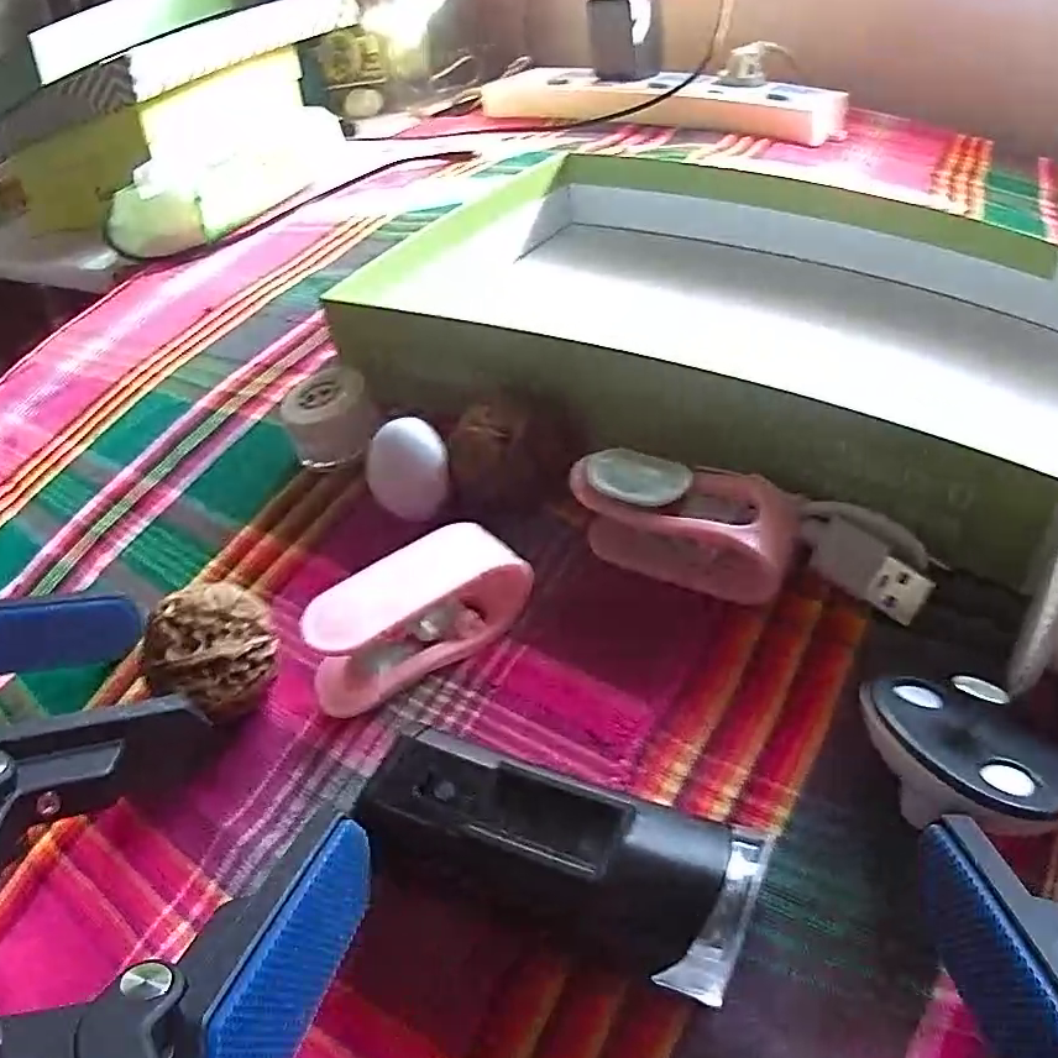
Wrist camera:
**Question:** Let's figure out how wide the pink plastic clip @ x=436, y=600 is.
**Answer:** 2.5 centimeters.

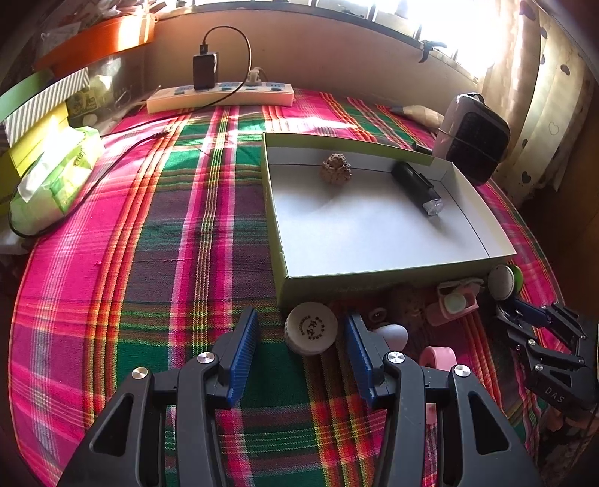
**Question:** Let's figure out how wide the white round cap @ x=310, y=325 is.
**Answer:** 2.7 centimeters.

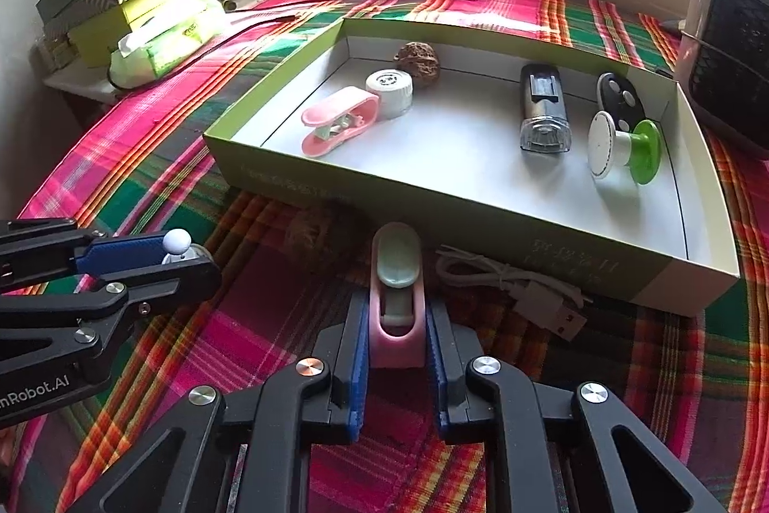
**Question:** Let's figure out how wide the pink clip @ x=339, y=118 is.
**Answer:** 2.5 centimeters.

